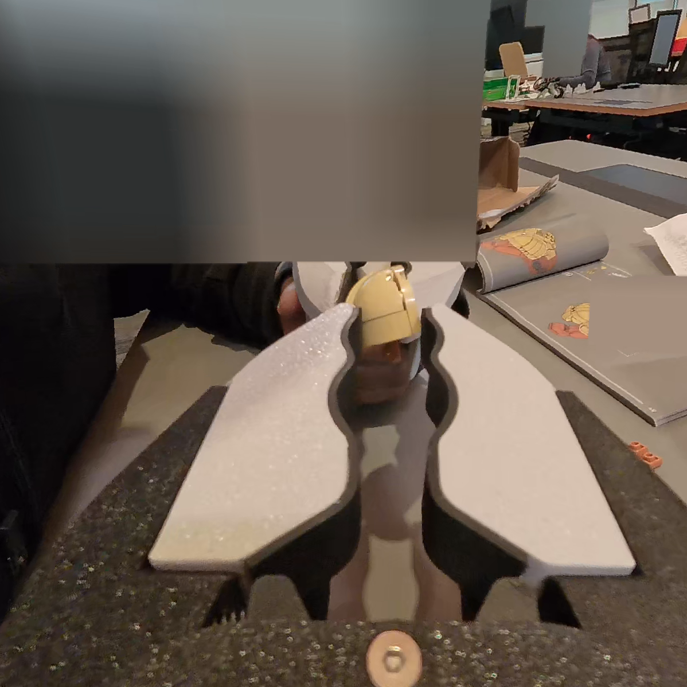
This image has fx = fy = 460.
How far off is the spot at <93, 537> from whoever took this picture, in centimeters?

Maybe 7.0 centimeters.

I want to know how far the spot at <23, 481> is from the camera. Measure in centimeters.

It's 24.6 centimeters away.

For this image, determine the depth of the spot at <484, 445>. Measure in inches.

Depth: 3.1 inches.

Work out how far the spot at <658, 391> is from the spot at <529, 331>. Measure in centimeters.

My estimate is 9.9 centimeters.

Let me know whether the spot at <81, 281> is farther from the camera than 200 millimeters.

Yes.

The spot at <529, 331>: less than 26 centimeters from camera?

No.

